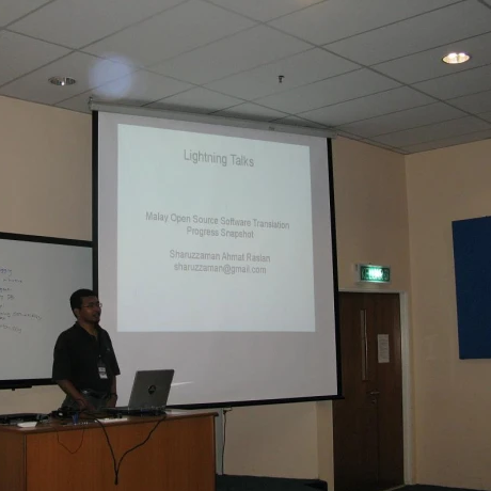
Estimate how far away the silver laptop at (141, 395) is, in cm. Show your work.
Opposite edges: (105, 412), (174, 370)
Physical size: about 44.1 cm
Size in the image = sqrt((174 - 105)^2 + (412 - 370)^2) = 81 px
Focal length: about 730 px
Depth = focal length * physical size / size in the image = 730 * 44.1 / 81 = 397.4 cm
